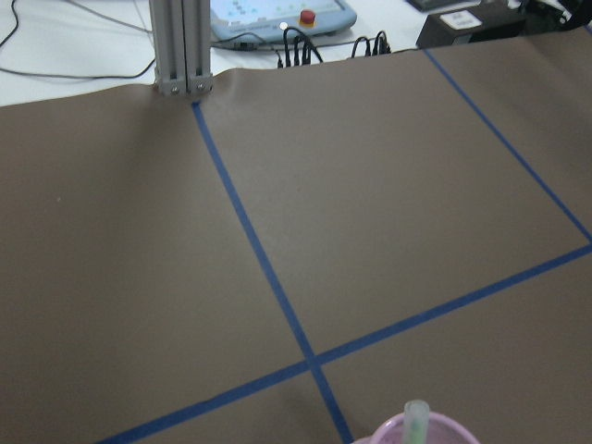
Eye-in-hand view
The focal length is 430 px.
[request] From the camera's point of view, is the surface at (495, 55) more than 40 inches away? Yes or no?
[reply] No
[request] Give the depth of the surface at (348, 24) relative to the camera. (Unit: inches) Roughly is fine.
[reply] 34 inches
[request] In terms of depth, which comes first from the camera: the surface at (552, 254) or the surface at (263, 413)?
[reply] The surface at (263, 413)
